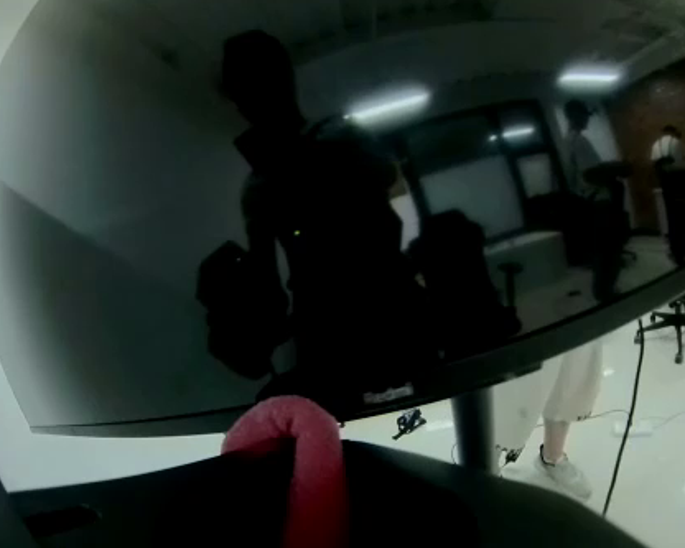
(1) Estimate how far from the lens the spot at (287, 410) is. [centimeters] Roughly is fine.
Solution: Somewhere near 10cm.
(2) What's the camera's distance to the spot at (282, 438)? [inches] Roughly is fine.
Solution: About 4in from the camera.
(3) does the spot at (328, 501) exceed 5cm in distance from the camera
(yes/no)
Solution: yes
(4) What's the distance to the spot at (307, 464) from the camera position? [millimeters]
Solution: The camera is 73mm from the spot at (307, 464).
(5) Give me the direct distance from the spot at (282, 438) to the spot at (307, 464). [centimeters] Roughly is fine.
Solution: Just about 2cm.
